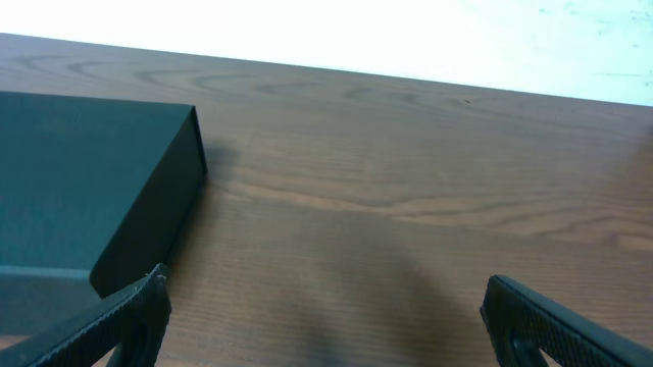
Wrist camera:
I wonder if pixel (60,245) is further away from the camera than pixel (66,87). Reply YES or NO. NO
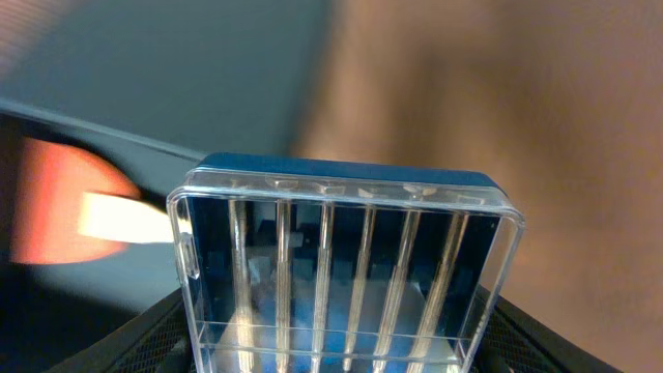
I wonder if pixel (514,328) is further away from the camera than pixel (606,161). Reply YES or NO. NO
